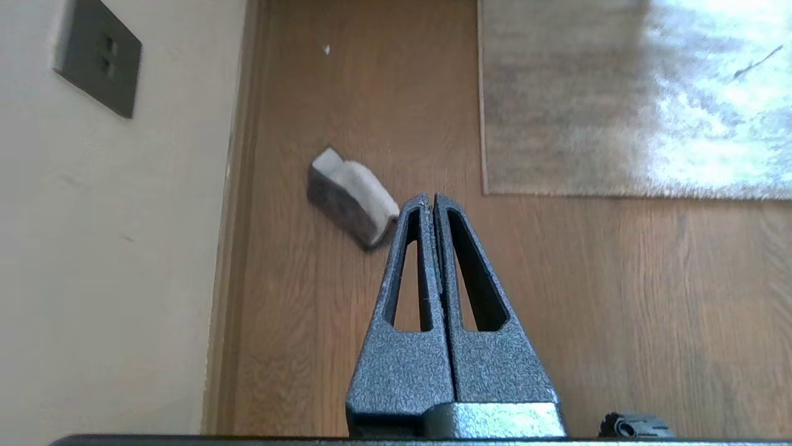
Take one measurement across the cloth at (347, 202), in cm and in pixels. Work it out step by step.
True size ≈ 10.3 cm
Endpoints: (331, 220), (373, 173)
Apparent size = √((373 − 331)² + (220 − 173)²) = 63 px
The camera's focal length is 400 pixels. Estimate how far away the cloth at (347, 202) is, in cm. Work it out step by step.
Depth = focal length × true size ÷ apparent size = 400 × 10.3 ÷ 63 = 65.4 cm
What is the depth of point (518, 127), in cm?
70.7
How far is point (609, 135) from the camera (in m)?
0.704
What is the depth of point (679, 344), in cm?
64.8
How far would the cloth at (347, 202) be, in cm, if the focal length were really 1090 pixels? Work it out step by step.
Depth = focal length × true size ÷ apparent size = 1090 × 10.3 ÷ 63 = 178.2 cm
